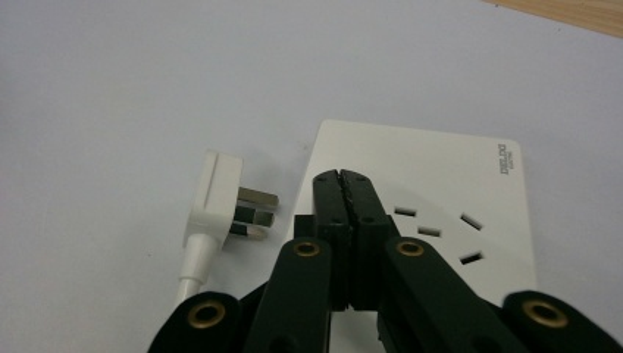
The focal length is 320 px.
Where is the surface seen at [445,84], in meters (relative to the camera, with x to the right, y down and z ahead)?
(0.079, -0.054, 0.186)

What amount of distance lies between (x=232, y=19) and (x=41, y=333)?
9.00 inches

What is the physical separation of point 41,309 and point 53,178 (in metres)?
0.076

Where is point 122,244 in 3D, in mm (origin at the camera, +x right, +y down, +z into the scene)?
(-90, 33, 152)

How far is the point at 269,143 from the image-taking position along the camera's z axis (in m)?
0.177

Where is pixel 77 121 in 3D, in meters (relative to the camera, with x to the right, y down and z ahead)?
(-0.152, -0.036, 0.206)

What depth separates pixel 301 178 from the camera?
0.530ft

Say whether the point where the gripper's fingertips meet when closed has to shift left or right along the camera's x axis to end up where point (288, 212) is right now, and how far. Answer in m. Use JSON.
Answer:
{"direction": "left", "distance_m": 0.019}

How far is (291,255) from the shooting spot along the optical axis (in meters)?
0.069

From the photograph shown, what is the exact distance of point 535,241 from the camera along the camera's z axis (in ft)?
0.431

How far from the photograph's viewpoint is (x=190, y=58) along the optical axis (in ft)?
0.753

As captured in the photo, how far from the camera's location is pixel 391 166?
131 millimetres

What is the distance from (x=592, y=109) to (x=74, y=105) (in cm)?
31.2

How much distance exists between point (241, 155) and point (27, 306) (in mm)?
117

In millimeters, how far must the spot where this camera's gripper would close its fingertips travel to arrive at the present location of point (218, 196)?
45

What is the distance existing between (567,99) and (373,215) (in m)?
0.162

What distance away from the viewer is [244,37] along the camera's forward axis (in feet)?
0.773

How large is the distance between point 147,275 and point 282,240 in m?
0.063

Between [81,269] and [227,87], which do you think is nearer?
[81,269]

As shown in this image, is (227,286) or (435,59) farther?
(435,59)

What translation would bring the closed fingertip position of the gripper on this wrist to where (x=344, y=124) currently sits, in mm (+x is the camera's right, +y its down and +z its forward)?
(7, -30, 34)

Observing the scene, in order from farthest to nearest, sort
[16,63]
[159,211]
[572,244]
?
[16,63], [159,211], [572,244]

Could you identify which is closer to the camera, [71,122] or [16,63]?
[71,122]

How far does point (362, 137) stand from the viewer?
0.463ft

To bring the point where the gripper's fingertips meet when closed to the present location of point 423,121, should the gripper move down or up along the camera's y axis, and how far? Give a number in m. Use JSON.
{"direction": "up", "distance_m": 0.036}

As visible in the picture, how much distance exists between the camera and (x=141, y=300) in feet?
0.447

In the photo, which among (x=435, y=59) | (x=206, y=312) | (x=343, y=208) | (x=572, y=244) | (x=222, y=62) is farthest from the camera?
(x=222, y=62)
